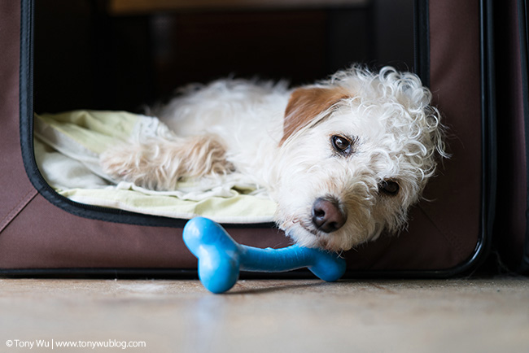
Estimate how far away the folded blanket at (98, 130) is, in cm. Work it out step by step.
Edges: (35, 162), (272, 201)
True size ≈ 22.5 cm
Size in pixels = √((272 − 35)² + (201 − 162)²) = 240 px
Focal length ≈ 780 px
Distance from the camera = focal length × true size ÷ size in pixels = 780 × 22.5 ÷ 240 = 73.1 cm
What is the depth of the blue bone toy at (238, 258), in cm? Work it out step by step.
Edges: (182, 232), (343, 275)
True size ≈ 12.4 cm
Size in pixels = √((343 − 182)² + (275 − 232)²) = 167 px
Distance from the camera = focal length × true size ÷ size in pixels = 780 × 12.4 ÷ 167 = 57.9 cm
